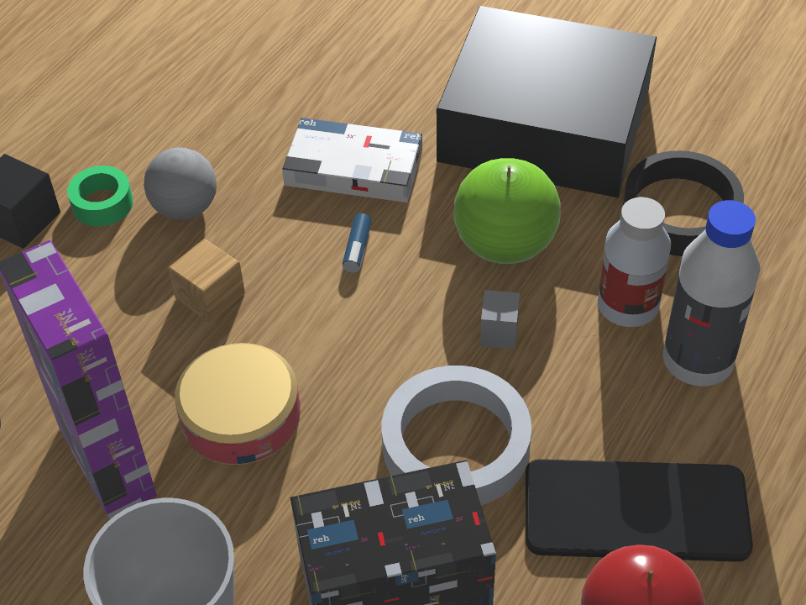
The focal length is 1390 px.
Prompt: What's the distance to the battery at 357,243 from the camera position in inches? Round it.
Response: 42

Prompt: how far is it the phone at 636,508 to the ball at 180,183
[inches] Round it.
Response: 17

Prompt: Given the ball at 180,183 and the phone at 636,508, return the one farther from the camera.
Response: ball

